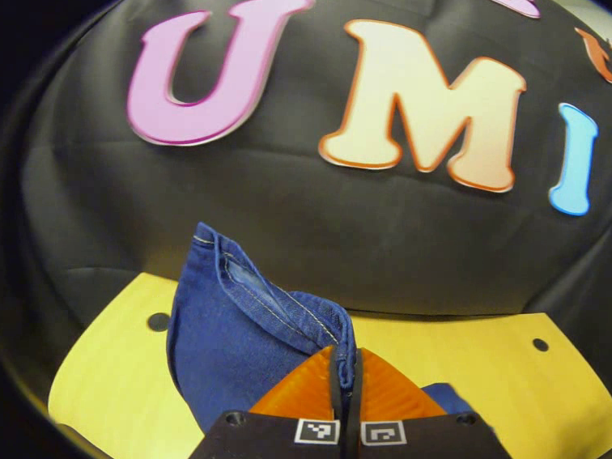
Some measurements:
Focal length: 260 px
In this picture, how far from the camera is the surface at (283, 103)? Answer: ~32.5cm
In this picture, how far from the camera is the surface at (363, 250)? Answer: ~41.5cm
In this picture, how far from the camera is the surface at (448, 384)? Answer: ~30.8cm
In this picture, how far from the camera is the surface at (150, 210)? Answer: ~42.9cm
In this picture, how far from the camera is the surface at (389, 89)? Answer: ~30.0cm
In this picture, how far from the camera is the surface at (448, 112)? Answer: ~30.2cm
